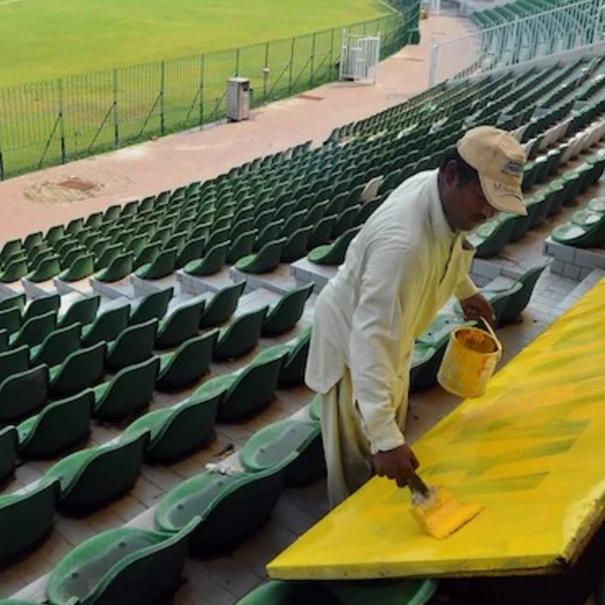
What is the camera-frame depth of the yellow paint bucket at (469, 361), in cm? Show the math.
Edges: (483, 326), (456, 396)
True span across the line of sight ≈ 33.4 cm
Span in the image = √((483 - 456)² + (396 - 326)²) = 75 px
Focal length ≈ 760 px
Distance from the camera = focal length × true span / span in the image = 760 × 33.4 / 75 = 338.5 cm
